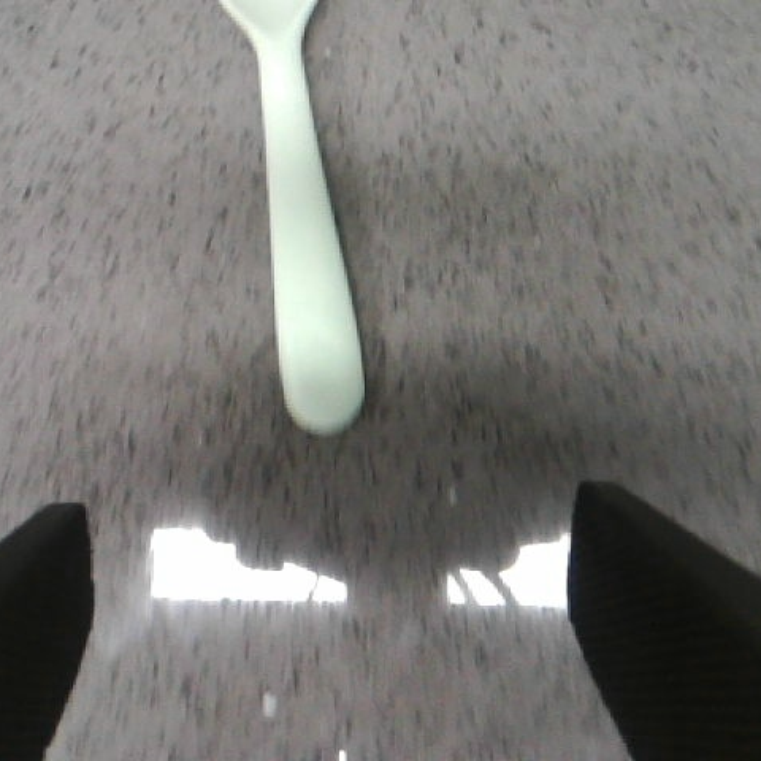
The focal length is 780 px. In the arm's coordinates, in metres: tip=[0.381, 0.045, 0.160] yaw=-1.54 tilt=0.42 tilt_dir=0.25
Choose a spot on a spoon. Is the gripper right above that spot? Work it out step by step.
Spoon: pixel (314, 313)
Spot straight below the gripper: (353, 467)
Error right in the picture ≈ -0.011 m
Error up in the picture ≈ 0.041 m
Picture right, in the arm's axes = (cos(yaw), sin(yaw)) = (cos(-1.54), sin(-1.54)) = (0.031, -1.000)
Picture up, in the arm's axes = (-sin(yaw), cos(yaw)) = (1.000, 0.031)
Move = error right · picture right + error up · picture up = -0.011 · (0.031, -1.000) + 0.041 · (1.000, 0.031) = (0.041, 0.012) m
Target = tip + move = (0.381, 0.045) + (0.041, 0.012) = (0.422, 0.057) m
Length of the move = √(0.041² + 0.012²) = 0.043 m
Lined up (within 0.02 m)? 0.043 ≥ 0.02, so no
